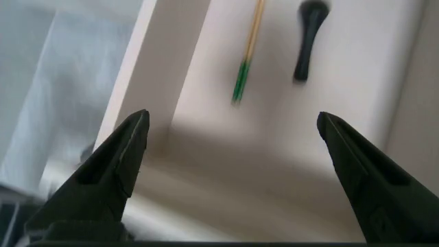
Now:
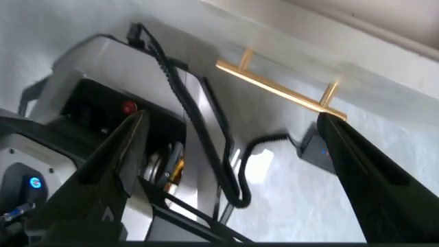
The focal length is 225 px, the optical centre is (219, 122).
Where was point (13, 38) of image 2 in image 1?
[42, 156]
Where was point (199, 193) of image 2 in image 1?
out of view
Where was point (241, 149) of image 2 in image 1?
out of view
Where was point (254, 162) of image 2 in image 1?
out of view
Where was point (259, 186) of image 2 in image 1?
out of view
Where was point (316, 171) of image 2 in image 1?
out of view
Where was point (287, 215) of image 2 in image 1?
out of view
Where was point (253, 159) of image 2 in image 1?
out of view
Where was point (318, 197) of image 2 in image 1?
out of view
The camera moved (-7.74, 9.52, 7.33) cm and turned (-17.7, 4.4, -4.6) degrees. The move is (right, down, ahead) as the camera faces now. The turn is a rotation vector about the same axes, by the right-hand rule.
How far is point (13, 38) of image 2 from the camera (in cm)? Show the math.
In image 1: (42, 156)
Lens distortion: small
With the camera's turn undone = (42, 156) rotated by (17.7, -4.4, 4.6) degrees = (10, 70)
Parallax in y = 70 − 38 = 32 px
Pixels from centre = 70 − 122 = -52 px
Depth = (focal length × move down − pixels from centre × move ahead) ÷ parallax = (225 × 9.52 − (-52) × 7.33) ÷ 32 = (2142 − (-381.16)) ÷ 32 = 2523.16 ÷ 32 = 78.8 cm
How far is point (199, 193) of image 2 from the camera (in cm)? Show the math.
In image 1: out of view, so can't triangulate
Depth ≈ 51.5 cm
